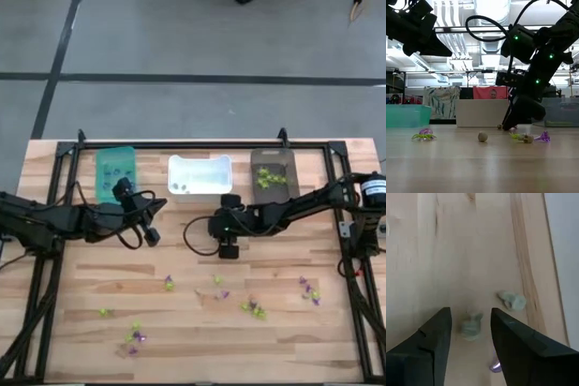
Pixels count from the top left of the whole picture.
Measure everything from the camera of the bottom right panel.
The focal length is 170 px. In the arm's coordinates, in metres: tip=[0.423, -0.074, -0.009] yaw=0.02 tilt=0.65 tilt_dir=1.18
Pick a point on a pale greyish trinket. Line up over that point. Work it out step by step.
Pale greyish trinket: at (471, 326)
Where the gripper would land: (474, 318)
Gap right in the picture ≈ -0.003 m
Gap up in the picture ≈ -0.005 m
Picture right, in the arm's axes = (cos(yaw), sin(yaw)) = (cos(0.02), sin(0.02)) = (1.000, 0.020)
Picture up, in the arm's axes = (-sin(yaw), cos(yaw)) = (-0.020, 1.000)
Move = gap right × picture right + gap up × picture up = -0.003 × (1.000, 0.020) + (-0.005) × (-0.020, 1.000) = (-0.003, -0.005) m
Goal = tip + move = (0.423, -0.074) + (-0.003, -0.005) = (0.420, -0.079) m
Length of the move = √((-0.003)² + (-0.005)²) = 0.006 m
Lined up already (within 0.02 m)? 0.006 < 0.02, so yes
